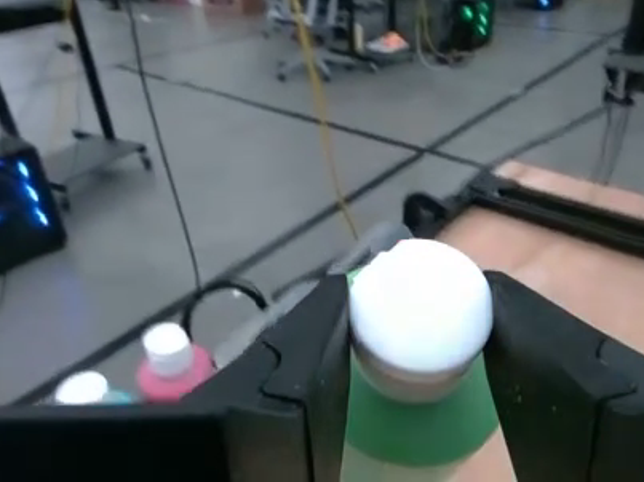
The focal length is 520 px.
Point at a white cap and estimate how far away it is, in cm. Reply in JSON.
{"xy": [168, 343], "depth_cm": 34.2}
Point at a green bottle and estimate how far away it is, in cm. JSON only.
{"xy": [424, 423], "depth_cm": 10.6}
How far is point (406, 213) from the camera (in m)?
0.798
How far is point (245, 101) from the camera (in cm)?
400.5
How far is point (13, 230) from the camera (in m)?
2.151
